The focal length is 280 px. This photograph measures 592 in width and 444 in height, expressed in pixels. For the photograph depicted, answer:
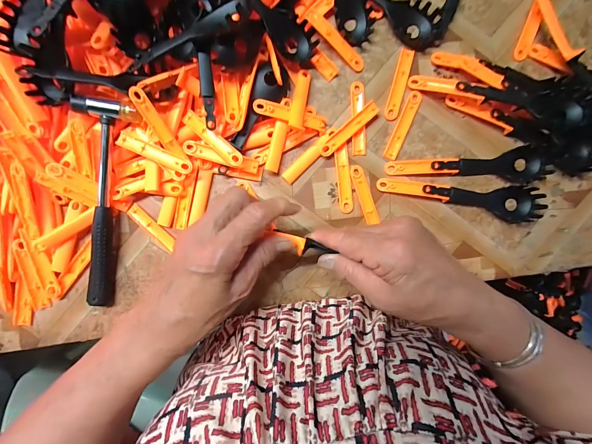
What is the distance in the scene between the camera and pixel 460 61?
291 millimetres

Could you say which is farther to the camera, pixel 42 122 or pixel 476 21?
pixel 476 21

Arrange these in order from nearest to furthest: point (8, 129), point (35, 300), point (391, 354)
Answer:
point (391, 354) → point (8, 129) → point (35, 300)

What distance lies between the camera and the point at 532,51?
301 millimetres

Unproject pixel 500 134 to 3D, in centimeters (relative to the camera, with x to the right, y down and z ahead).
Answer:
(22.5, -9.6, 30.6)

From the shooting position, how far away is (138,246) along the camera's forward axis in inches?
11.81

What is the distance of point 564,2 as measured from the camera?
305 mm

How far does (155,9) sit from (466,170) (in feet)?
1.157

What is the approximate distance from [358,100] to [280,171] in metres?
0.113

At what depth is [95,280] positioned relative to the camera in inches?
11.13

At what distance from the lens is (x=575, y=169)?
0.305 m

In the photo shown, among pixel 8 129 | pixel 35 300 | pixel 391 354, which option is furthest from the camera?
pixel 35 300

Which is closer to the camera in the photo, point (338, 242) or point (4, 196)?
point (338, 242)

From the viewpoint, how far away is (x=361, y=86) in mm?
297

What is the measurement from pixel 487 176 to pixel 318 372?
27.6 cm

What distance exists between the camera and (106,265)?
289mm

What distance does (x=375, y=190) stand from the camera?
0.306 metres

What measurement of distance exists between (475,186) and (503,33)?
0.166 metres

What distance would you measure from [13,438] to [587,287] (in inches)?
58.85

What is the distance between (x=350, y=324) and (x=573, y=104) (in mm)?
305

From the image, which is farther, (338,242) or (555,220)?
(555,220)

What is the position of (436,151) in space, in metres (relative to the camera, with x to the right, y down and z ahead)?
(0.155, -0.078, 0.307)

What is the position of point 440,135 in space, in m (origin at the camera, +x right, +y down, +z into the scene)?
(0.158, -0.095, 0.305)
